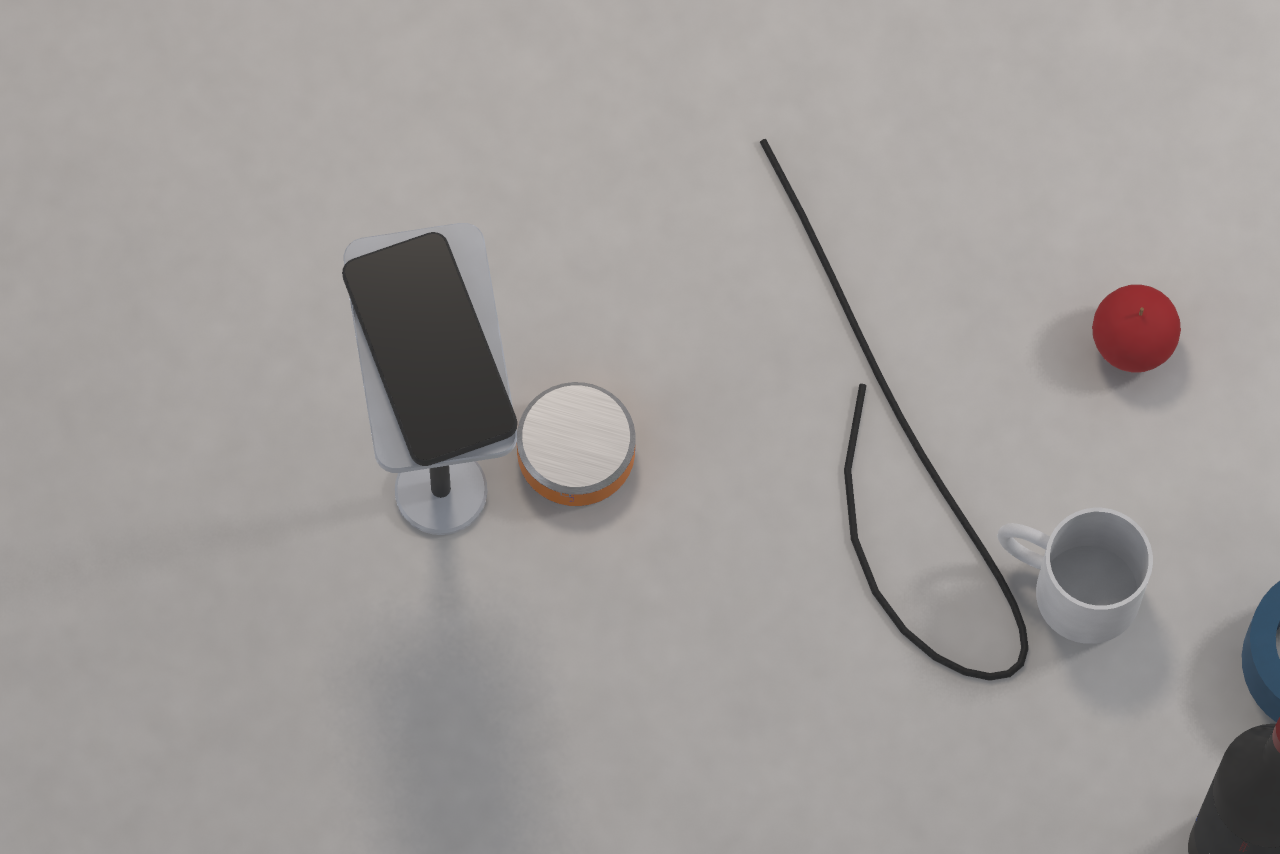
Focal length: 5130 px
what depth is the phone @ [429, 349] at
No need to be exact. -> I'd say 11 feet.
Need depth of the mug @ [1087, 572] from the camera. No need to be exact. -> Approximately 12 feet.
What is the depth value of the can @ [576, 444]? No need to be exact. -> Around 12 feet.
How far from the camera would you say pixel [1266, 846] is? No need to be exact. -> Estimated at 11 feet.
